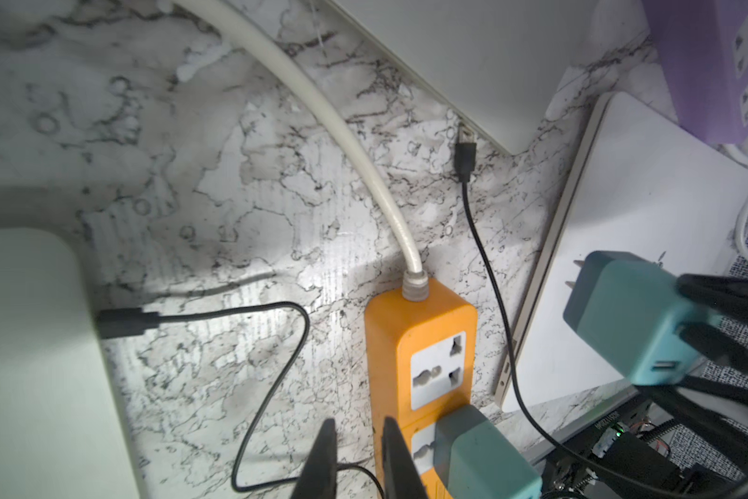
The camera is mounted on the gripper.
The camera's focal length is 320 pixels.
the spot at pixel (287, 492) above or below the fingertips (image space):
below
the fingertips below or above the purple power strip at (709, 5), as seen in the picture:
below
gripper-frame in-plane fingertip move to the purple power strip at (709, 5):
right: 19 centimeters, then up: 12 centimeters
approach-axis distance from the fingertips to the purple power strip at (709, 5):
14 centimeters
